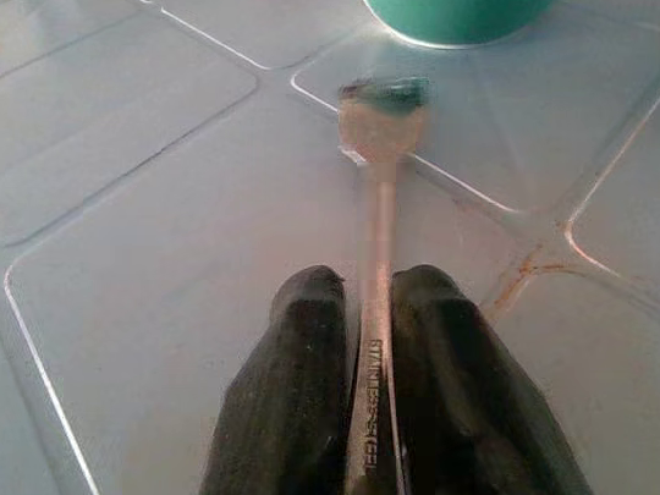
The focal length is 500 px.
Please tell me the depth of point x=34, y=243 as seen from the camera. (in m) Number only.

0.129

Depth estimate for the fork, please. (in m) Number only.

0.125

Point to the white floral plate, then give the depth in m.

not found

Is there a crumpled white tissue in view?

no

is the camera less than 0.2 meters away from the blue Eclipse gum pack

can't see any blue Eclipse gum pack

